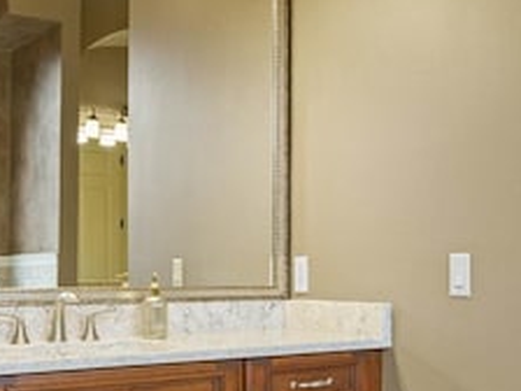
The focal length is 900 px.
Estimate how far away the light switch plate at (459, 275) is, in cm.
248.0
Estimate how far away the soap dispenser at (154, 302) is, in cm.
269.9
